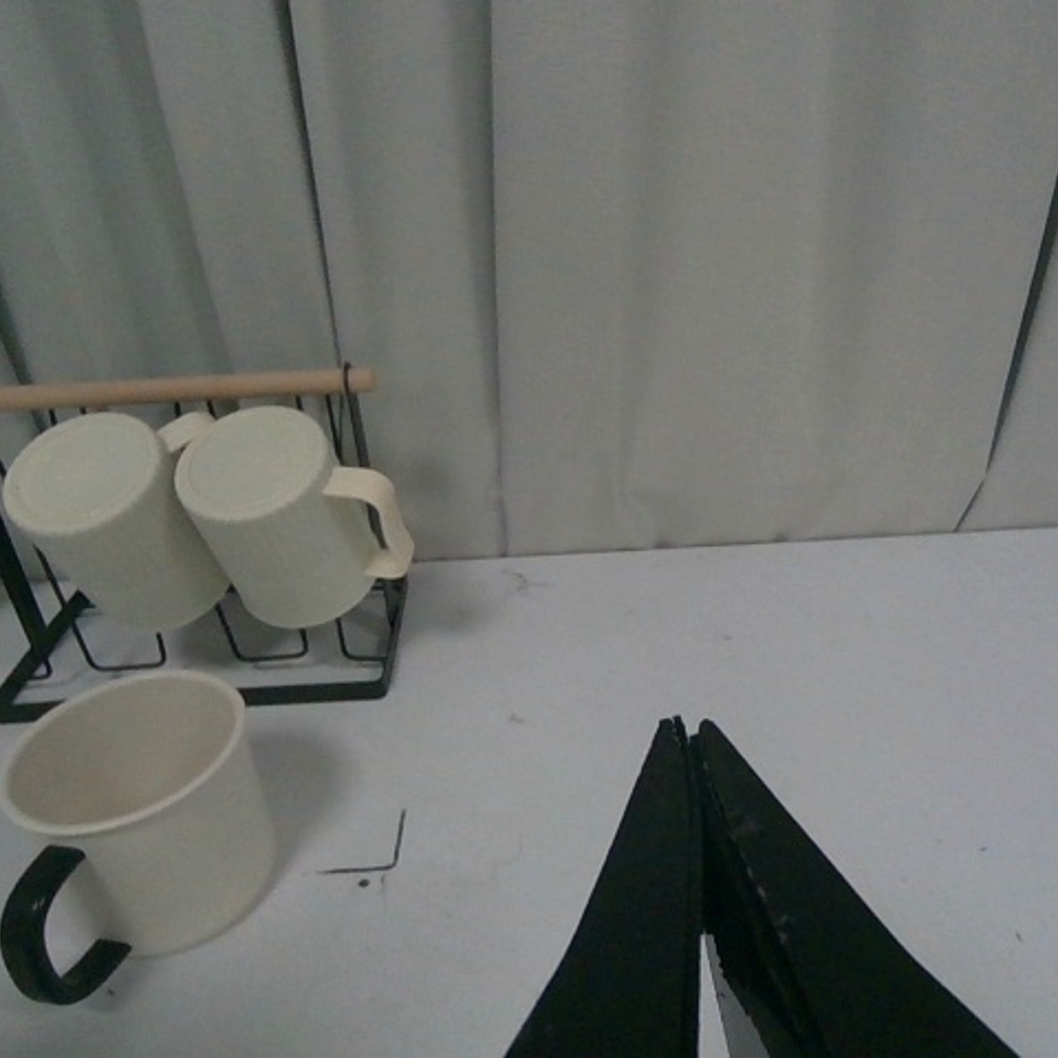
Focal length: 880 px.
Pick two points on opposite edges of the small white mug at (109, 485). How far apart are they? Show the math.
True size ~ 11.0 cm
Edges: (102, 412), (122, 621)
Apparent size = sqrt((122 - 102)**2 + (621 - 412)**2) = 210 px
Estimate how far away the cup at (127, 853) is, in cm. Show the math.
True size ~ 11.4 cm
Edges: (92, 692), (150, 954)
Apparent size = sqrt((150 - 92)**2 + (954 - 692)**2) = 268 px
Distance = focal length * true size / apparent size = 880 * 11.4 / 268 = 37.4 cm
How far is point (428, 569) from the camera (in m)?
0.637
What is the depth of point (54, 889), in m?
0.317
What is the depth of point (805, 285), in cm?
52.2
